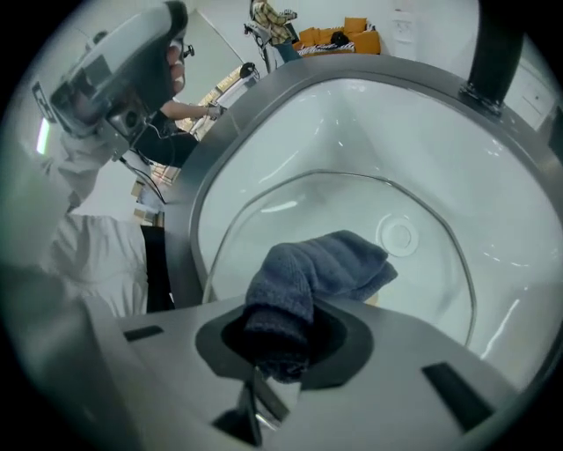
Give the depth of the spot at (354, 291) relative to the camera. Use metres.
0.101 m
